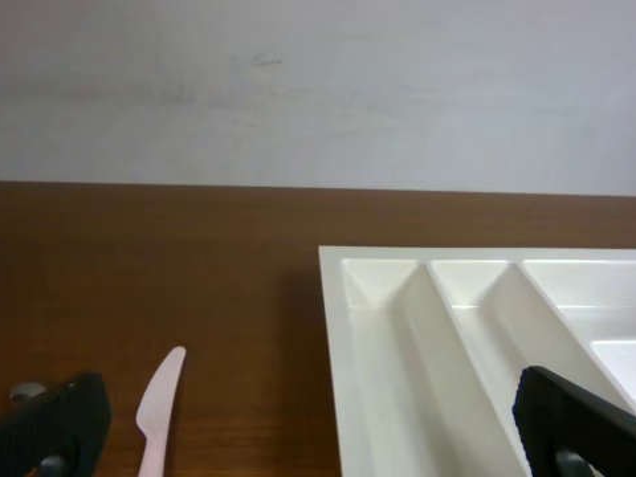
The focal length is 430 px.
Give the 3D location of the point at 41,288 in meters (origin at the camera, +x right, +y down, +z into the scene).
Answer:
(-0.252, 0.045, 0.388)

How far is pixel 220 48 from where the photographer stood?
52.9 centimetres

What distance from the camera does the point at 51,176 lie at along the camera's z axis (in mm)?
588

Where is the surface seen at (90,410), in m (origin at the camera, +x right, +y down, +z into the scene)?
(-0.047, 0.036, 0.089)

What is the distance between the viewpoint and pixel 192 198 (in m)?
0.568

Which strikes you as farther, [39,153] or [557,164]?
[557,164]

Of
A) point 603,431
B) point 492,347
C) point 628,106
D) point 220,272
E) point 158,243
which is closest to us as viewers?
point 603,431

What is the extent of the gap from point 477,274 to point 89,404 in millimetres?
351

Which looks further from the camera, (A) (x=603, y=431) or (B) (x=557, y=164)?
(B) (x=557, y=164)

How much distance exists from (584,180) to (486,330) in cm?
40.0

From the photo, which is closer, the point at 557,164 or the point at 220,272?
the point at 220,272

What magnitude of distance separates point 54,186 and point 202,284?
32.6 cm

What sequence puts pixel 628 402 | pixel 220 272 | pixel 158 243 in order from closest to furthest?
pixel 628 402 → pixel 220 272 → pixel 158 243

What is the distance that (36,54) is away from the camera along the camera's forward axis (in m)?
0.519

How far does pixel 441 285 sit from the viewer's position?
35.4cm

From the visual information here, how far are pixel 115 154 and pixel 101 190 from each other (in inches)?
2.06

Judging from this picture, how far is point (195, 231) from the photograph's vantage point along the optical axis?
49.1 centimetres

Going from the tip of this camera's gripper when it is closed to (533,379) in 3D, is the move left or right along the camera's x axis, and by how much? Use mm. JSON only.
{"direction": "right", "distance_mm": 46}

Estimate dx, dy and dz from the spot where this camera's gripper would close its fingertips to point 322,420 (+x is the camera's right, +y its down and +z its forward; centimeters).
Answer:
(0.4, 8.6, 18.7)

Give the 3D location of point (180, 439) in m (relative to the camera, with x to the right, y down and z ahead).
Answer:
(-0.085, 0.125, 0.266)

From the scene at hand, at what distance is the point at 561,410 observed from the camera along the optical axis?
0.079 metres

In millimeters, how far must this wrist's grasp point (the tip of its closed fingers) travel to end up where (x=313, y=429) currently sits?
201

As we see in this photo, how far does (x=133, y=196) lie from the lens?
560 mm

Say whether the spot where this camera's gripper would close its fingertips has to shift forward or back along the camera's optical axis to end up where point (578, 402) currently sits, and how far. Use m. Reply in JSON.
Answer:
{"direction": "back", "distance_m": 0.020}

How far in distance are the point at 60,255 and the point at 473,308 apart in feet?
1.341

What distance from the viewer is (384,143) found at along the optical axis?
595 mm

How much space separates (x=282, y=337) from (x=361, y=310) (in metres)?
0.076
